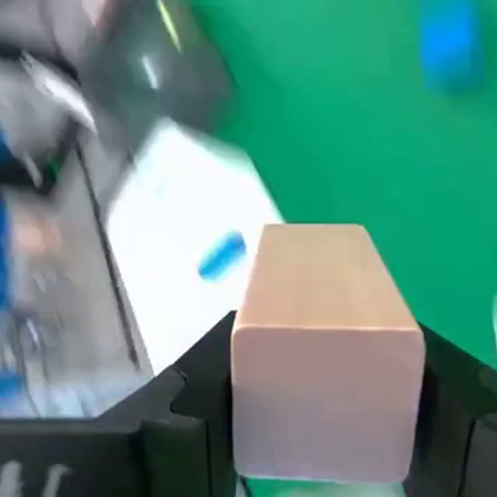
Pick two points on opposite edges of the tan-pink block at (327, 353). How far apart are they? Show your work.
Actual size ≈ 3.0 cm
Edge pixels: (232, 353), (424, 353)
Apparent size = 424 − 232 = 192 px
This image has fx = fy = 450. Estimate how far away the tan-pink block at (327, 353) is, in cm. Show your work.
Depth = focal length × actual size ÷ apparent size = 450 × 3.0 ÷ 192 = 7.0 cm
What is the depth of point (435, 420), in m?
0.070
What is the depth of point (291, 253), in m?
0.110
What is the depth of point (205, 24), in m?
0.483
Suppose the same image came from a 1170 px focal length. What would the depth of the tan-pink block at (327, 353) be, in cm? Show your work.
Depth = focal length × actual size ÷ apparent size = 1170 × 3.0 ÷ 192 = 18.3 cm
